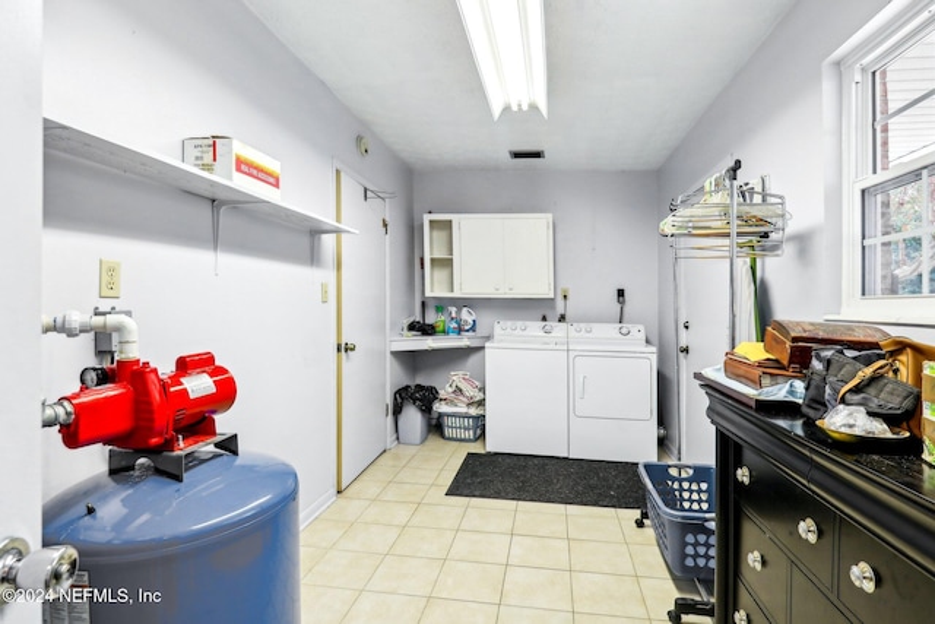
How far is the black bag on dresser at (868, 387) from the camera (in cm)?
90.4
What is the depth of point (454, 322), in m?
4.375
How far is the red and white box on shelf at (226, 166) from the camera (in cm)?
161.4
